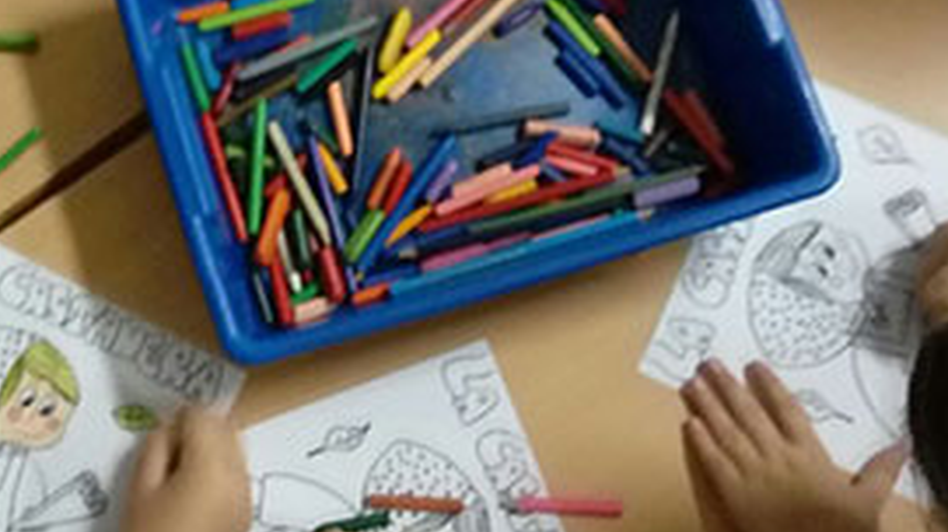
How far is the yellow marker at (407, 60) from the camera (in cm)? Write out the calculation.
Edges: (441, 31), (375, 99)
Actual span parallel to the image plane ≈ 5.5 cm
Span in the image = √((441 - 375)² + (99 - 31)²) = 95 px
Focal length ≈ 1560 px
Depth = focal length · actual span / span in the image = 1560 · 5.5 / 95 = 90.3 cm
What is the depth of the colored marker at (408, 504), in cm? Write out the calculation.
Edges: (365, 500), (465, 506)
Actual span parallel to the image plane ≈ 5.5 cm
Span in the image = √((465 - 365)² + (506 - 500)²) = 100 px
Depth = focal length · actual span / span in the image = 1560 · 5.5 / 100 = 85.8 cm
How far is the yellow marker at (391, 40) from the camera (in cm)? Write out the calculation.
Edges: (406, 5), (382, 74)
Actual span parallel to the image plane ≈ 4.2 cm
Span in the image = √((406 - 382)² + (74 - 5)²) = 73 px
Depth = focal length · actual span / span in the image = 1560 · 4.2 / 73 = 89.8 cm
